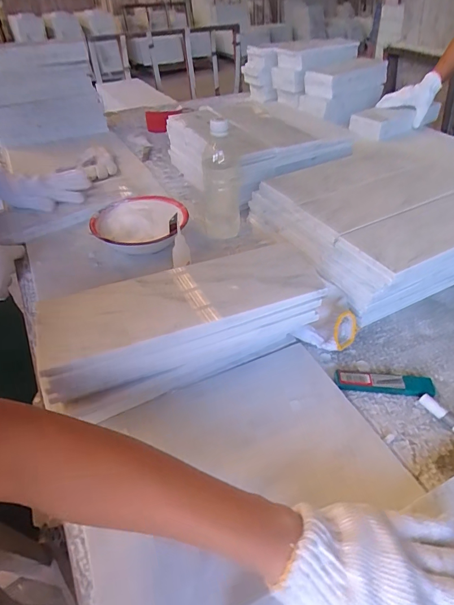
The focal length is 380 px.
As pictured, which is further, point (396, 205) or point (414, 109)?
point (414, 109)

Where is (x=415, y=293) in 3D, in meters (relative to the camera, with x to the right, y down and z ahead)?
(0.291, -0.013, 0.584)

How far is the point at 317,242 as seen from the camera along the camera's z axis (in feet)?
1.967

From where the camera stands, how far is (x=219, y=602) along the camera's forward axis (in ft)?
0.972

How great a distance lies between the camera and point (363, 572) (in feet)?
0.868

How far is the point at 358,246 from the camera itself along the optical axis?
0.534 metres

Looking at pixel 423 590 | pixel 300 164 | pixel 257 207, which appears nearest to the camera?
pixel 423 590

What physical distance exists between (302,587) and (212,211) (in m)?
0.615

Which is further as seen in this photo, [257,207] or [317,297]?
[257,207]

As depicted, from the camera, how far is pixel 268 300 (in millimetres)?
410

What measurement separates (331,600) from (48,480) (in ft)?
0.688

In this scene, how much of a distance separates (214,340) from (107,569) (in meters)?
0.226

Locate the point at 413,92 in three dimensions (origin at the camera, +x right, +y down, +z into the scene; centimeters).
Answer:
(59.7, -67.5, 121.6)

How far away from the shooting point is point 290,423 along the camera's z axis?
0.425 metres

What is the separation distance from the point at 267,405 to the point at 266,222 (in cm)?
38.2

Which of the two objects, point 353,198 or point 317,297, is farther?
point 353,198

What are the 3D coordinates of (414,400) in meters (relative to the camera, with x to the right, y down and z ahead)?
(0.226, 0.118, 0.458)

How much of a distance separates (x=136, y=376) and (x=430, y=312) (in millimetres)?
447

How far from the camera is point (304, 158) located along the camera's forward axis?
0.850 m

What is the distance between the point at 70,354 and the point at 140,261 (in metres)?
0.343

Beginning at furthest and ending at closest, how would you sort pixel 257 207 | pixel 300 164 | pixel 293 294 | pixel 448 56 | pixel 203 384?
pixel 448 56 → pixel 300 164 → pixel 257 207 → pixel 203 384 → pixel 293 294

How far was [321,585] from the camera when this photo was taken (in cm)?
25.8

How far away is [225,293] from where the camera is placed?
0.420 metres
